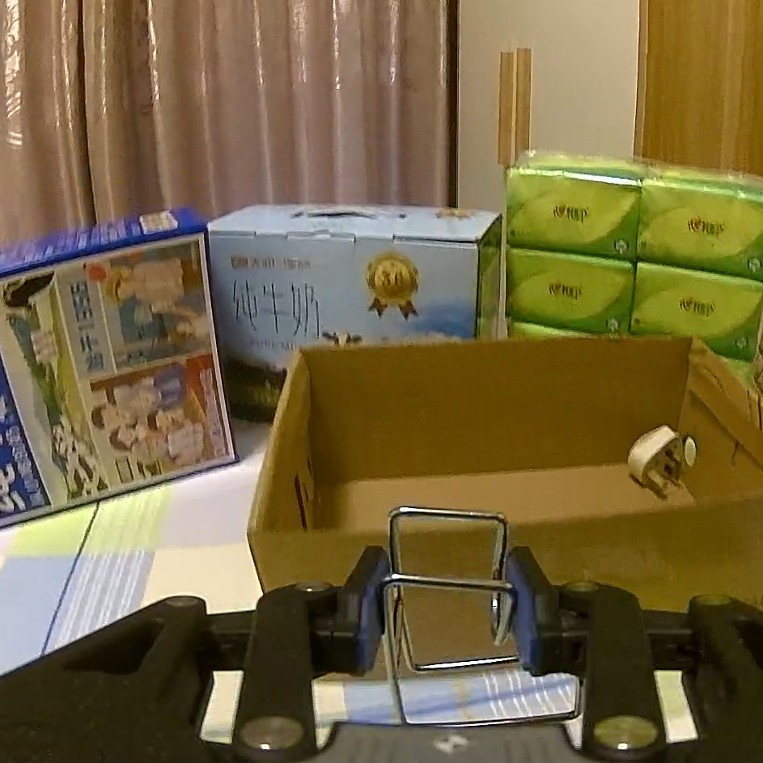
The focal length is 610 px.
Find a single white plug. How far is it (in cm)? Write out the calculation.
Position in the image: (660, 459)
Endpoints: (647, 489), (674, 430)
Size in pixels = √((674 − 647)² + (489 − 430)²) = 65 px
Physical size ≈ 5.6 cm
Depth = focal length × physical size / size in pixels = 610 × 5.6 / 65 = 52.6 cm
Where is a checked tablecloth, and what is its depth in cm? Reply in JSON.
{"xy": [61, 589], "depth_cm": 38.0}
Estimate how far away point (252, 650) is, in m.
0.077
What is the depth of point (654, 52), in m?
0.591
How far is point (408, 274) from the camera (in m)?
0.479
